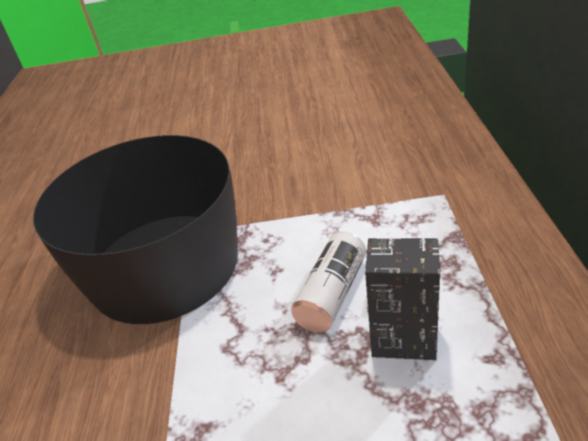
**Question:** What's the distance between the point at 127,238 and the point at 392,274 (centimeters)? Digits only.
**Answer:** 47.5

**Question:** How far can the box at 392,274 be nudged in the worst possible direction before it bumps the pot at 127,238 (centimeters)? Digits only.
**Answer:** 19.2

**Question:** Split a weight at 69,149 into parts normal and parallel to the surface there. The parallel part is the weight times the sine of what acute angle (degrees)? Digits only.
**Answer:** 0

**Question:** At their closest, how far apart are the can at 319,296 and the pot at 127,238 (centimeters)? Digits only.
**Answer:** 11.1

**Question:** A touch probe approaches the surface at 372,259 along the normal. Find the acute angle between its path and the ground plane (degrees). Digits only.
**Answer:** 90

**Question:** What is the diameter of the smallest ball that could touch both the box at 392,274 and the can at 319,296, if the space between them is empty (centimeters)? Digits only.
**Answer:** 3.8

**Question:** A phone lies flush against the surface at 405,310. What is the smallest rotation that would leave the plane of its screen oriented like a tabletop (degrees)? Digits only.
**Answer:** 90

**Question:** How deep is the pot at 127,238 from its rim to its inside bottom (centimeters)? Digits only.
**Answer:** 13.8

